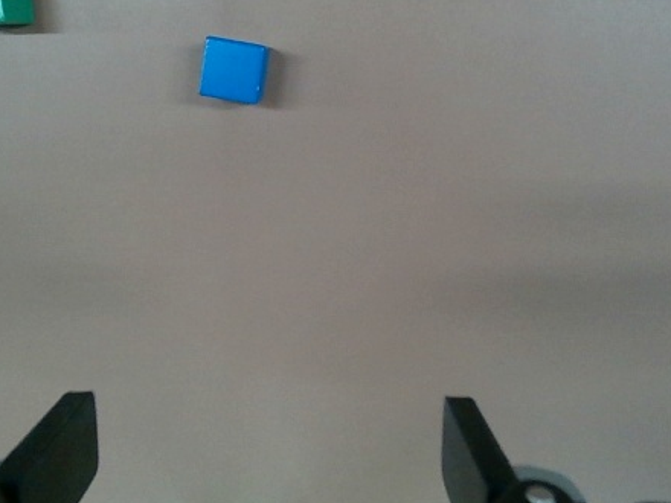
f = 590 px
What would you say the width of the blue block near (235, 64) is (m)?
0.052 m.
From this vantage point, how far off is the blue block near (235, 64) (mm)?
482 mm.
